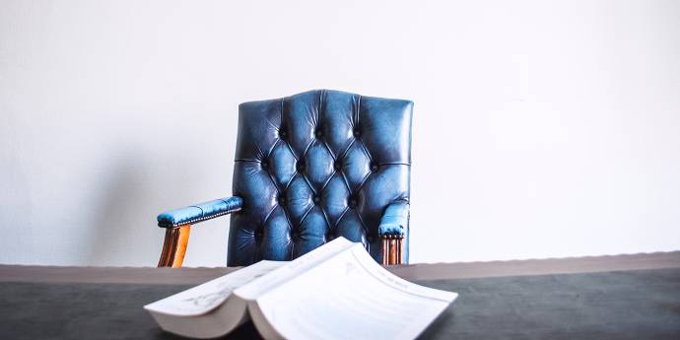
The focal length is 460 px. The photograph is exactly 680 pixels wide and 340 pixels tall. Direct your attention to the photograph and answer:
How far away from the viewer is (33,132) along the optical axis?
1.71 meters

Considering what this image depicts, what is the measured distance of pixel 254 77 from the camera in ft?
5.58

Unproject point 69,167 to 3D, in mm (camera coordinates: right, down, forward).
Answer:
(-1006, -11, 1717)

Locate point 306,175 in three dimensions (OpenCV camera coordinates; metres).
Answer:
(-0.09, 0.02, 1.27)

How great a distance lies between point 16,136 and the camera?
5.63ft

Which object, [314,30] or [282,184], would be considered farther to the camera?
[314,30]

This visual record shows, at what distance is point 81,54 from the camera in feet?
5.55

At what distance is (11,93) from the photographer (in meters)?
1.71

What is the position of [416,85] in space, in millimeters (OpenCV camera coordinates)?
(284, -315, 1714)

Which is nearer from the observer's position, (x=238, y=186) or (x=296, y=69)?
(x=238, y=186)

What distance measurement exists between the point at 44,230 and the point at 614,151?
7.22 feet

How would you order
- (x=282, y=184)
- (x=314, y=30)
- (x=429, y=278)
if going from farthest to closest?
(x=314, y=30)
(x=282, y=184)
(x=429, y=278)

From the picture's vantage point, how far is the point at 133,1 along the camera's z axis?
1678 mm

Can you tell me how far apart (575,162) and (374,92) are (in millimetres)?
821

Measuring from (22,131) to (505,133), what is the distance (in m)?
1.80

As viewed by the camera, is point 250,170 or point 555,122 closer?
point 250,170

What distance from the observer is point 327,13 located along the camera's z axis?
1692 millimetres

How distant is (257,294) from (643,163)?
73.7 inches

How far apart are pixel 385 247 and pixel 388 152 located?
388 millimetres

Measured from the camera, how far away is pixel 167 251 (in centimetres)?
98

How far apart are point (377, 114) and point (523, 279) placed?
2.30 ft

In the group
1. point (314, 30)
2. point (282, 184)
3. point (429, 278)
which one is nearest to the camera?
point (429, 278)

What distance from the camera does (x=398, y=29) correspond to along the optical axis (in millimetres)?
1701
